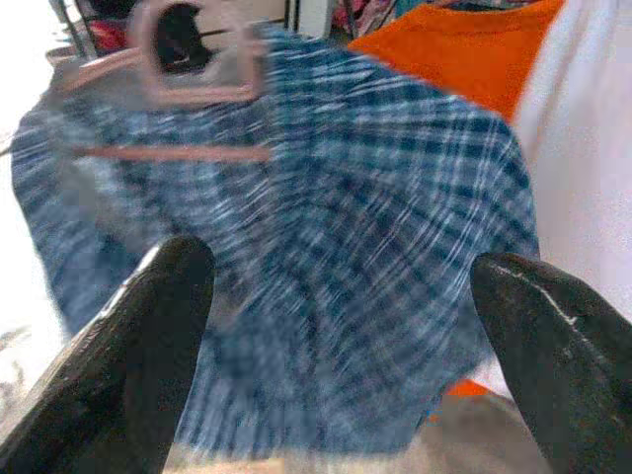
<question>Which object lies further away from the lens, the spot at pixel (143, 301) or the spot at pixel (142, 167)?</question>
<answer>The spot at pixel (142, 167).</answer>
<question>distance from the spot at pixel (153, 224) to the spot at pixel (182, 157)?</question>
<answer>5.4 cm.</answer>
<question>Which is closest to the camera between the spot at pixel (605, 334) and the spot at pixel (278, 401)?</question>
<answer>The spot at pixel (605, 334).</answer>
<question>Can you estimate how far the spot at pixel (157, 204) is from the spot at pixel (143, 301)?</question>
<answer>22.6 cm.</answer>
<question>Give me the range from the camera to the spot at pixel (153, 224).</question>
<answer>28.1 cm.</answer>
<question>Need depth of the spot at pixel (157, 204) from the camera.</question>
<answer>27.7 cm.</answer>
